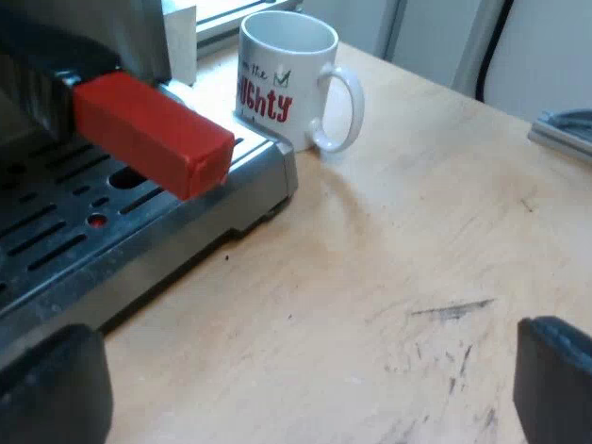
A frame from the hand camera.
Question: depth check: point column 186, row 252 vs point column 537, row 106, which is farther
Answer: point column 537, row 106

Question: what depth is the table seen at column 371, row 296 at
Measure in cm.
Answer: 39.1

Question: The tray seen at column 272, row 169 — depth? Measure in cm.
Answer: 40.4

Question: I need to know which of point column 393, row 234 and the red handle seen at column 150, row 136 is farther from the camera.
Answer: point column 393, row 234

Question: Which is more close to camera, point column 64, row 73 or point column 232, row 77?
Answer: point column 64, row 73

Question: Point column 53, row 259 or point column 434, row 41: which one is nearer the camera?
Answer: point column 53, row 259

